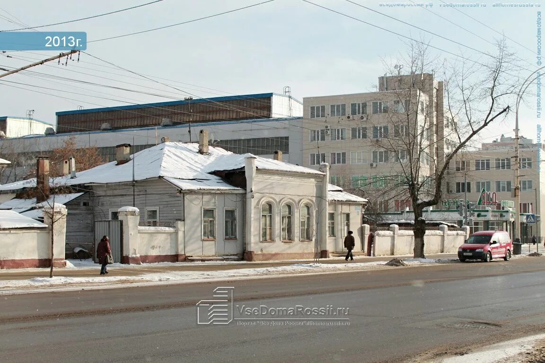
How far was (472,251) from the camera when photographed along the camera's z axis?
35219 mm

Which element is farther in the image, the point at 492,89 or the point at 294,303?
the point at 492,89

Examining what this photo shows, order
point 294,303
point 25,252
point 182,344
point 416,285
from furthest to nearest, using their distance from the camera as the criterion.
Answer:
point 25,252 > point 416,285 > point 294,303 > point 182,344

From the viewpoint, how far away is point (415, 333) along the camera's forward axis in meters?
10.6

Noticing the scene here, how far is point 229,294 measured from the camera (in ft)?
54.7

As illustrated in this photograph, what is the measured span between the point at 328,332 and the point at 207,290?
8244 millimetres

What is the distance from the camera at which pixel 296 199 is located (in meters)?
36.3

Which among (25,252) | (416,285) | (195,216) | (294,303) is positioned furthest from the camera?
(195,216)

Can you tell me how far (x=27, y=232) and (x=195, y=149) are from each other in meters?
15.2

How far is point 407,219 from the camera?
67875mm

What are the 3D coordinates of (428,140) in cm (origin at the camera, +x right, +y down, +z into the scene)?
(955, -253, 3847)

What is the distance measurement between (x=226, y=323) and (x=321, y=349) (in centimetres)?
278

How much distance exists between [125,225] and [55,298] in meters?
12.1

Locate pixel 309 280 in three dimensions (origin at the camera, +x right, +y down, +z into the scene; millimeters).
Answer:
(1293, 3468, 21938)

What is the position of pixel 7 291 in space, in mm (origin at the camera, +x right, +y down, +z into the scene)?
(-7504, 3113, 17828)

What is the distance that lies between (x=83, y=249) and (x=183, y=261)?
17.7 feet

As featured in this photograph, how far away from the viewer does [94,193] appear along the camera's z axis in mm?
34688

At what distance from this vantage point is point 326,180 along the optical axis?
38.3 meters

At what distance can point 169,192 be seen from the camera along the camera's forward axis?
32.0 metres

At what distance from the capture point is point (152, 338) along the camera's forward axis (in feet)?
32.2

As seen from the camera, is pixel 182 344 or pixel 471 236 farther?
pixel 471 236

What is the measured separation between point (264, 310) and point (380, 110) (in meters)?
52.2

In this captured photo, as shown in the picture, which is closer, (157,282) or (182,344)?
(182,344)
